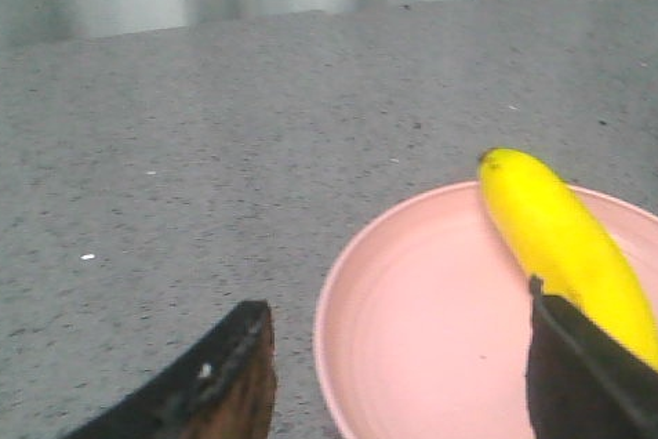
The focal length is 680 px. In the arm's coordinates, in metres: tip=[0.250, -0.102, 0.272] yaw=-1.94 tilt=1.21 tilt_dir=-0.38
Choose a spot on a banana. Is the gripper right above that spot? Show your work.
Banana: at (553, 235)
Spot straight below the gripper: below the image
Offset right in the image ≈ 0.080 m
Offset up in the image ≈ 0.161 m
Image right, in the arm's axes = (cos(yaw), sin(yaw)) = (cos(-1.94), sin(-1.94)) = (-0.361, -0.933)
Image up, in the arm's axes = (-sin(yaw), cos(yaw)) = (0.933, -0.361)
Move = offset right * image right + offset up * image up = 0.080 * (-0.361, -0.933) + 0.161 * (0.933, -0.361) = (0.121, -0.133) m
Target = tip + move = (0.250, -0.102) + (0.121, -0.133) = (0.371, -0.235) m
Length of the move = sqrt(0.121^2 + (-0.133)^2) = 0.180 m
Lined up (within 0.02 m)? 0.180 >= 0.02, so no
